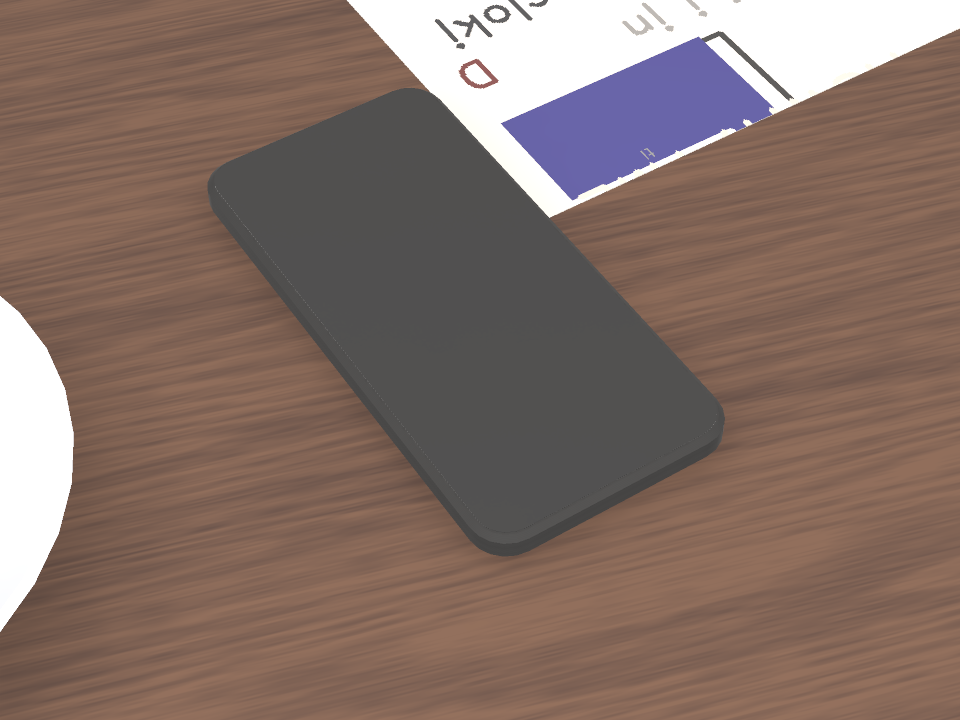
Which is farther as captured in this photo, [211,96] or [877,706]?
[211,96]

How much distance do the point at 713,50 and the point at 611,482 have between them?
6.43 inches

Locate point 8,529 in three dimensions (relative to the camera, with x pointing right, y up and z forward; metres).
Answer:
(-0.105, -0.038, 0.468)

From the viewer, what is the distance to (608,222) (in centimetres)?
55.2

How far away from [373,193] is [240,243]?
0.121 ft

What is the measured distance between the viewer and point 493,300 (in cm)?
52.4

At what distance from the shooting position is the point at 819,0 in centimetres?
61.0

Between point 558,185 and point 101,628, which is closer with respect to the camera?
point 101,628

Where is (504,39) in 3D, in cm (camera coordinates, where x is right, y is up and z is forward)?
(0.7, 9.1, 59.9)

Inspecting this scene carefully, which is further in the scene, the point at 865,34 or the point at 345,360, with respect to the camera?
the point at 865,34

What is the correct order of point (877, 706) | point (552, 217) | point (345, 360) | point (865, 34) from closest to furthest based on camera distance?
point (877, 706), point (345, 360), point (552, 217), point (865, 34)

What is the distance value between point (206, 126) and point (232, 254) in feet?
0.16

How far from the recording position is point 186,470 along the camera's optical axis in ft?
1.64

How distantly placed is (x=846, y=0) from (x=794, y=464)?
172 mm

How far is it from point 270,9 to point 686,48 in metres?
0.12

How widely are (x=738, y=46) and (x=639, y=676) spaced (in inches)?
8.33

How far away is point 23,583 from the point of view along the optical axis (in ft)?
1.47

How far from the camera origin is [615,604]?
1.558ft

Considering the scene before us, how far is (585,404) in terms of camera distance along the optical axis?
50.2 centimetres

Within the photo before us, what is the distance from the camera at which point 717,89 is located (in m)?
0.58

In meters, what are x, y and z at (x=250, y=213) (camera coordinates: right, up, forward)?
(-0.059, 0.038, 0.543)

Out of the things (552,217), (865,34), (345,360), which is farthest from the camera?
(865,34)

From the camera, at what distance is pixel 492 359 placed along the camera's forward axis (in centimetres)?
51.1
